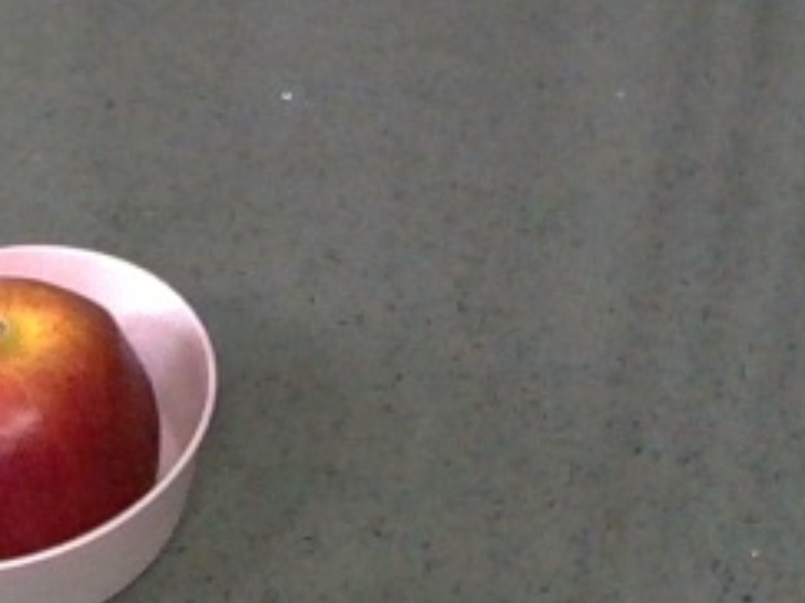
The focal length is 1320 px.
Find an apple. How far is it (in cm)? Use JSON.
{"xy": [8, 385], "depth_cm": 32.6}
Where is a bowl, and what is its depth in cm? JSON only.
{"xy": [38, 591], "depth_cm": 32.7}
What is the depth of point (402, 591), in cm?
36.4
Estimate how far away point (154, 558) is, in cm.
36.2
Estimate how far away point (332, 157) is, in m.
0.539
